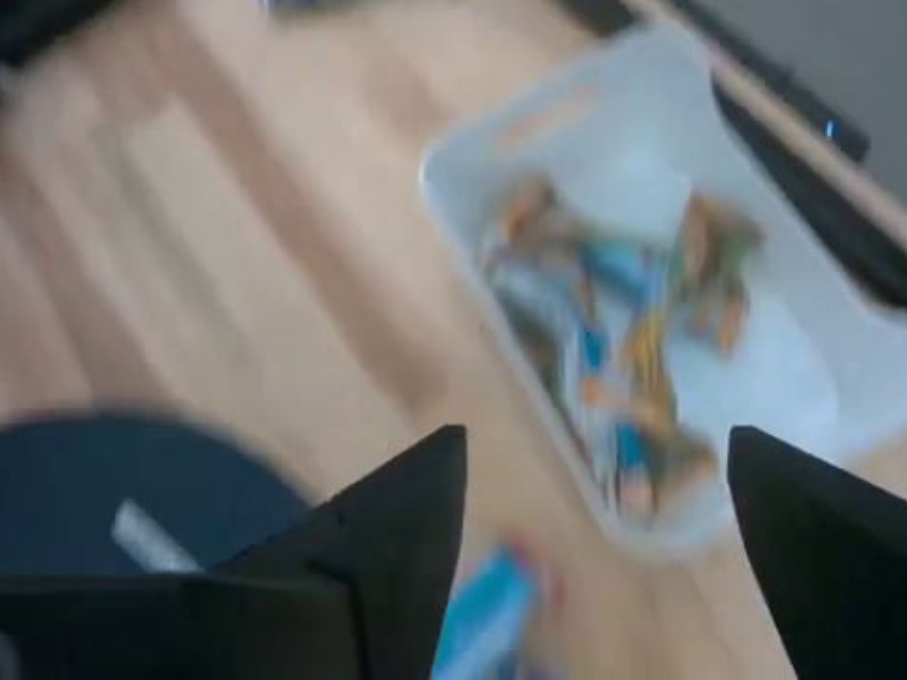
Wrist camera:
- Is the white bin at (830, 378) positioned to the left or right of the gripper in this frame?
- Right.
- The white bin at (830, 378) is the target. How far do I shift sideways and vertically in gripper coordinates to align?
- 5.1 inches right, 2.5 inches down.
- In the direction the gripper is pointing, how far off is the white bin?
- 6.8 inches.
